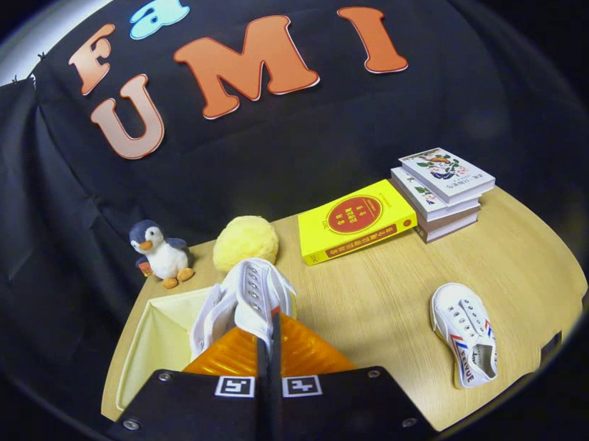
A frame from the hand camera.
Compute the depth of the yellow book at (356,221) in camera coordinates. I need it in cm. Round it. Tell me briefly.
The yellow book at (356,221) has a depth from the camera of 51 cm.
In this picture, how far from the camera is the storage box at (158,340) in cm? Round it. Tell me briefly.
From the lens, the storage box at (158,340) is about 30 cm away.
Would the yellow ball at (245,239) be farther from the viewpoint than the table at (382,287)?
yes
